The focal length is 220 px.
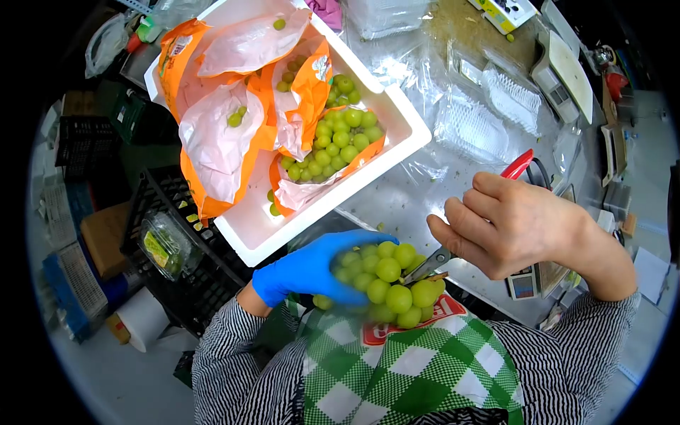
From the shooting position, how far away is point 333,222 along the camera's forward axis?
66.2 centimetres

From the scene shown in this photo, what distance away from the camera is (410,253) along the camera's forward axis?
0.215m

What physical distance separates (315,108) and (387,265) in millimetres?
281

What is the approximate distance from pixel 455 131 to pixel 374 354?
1.410 ft

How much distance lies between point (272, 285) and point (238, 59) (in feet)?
1.608

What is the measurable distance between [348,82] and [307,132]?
0.128 metres

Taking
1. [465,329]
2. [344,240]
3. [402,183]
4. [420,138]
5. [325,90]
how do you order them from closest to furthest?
[465,329] → [344,240] → [420,138] → [325,90] → [402,183]

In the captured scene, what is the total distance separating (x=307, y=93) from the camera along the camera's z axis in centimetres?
31.1

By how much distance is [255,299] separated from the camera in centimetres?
24.3

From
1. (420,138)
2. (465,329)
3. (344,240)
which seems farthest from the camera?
(420,138)

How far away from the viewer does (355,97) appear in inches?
15.11

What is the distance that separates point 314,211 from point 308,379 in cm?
22.0

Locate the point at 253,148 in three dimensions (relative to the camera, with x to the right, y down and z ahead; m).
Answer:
(-0.159, -0.104, 0.302)

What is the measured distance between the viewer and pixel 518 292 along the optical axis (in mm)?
564

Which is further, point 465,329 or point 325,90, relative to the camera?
point 325,90

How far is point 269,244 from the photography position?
1.030 ft

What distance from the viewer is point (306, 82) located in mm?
297

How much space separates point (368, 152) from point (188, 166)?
0.970ft

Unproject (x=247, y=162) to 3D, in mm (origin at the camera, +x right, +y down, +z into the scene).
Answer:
(-165, -81, 297)

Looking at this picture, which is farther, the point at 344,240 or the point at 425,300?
the point at 344,240

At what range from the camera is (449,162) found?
47.1cm

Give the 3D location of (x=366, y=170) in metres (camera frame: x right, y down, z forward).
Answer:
(0.016, -0.061, 0.298)

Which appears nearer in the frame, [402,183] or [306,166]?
[306,166]
